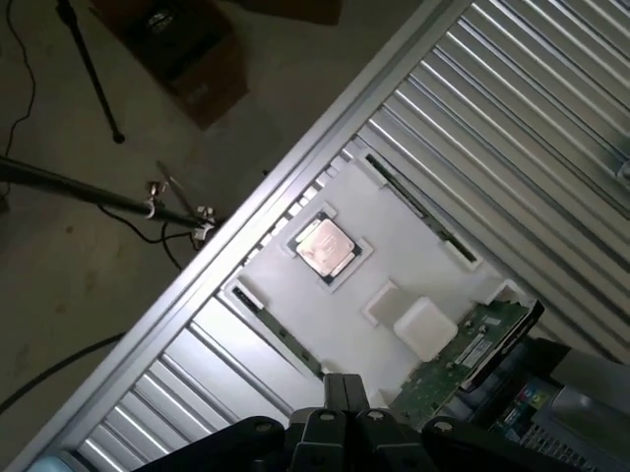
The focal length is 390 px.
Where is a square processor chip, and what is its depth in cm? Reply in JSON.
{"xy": [322, 245], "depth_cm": 35.1}
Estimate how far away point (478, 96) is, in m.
0.384
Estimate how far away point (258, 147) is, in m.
1.236
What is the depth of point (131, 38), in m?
0.981
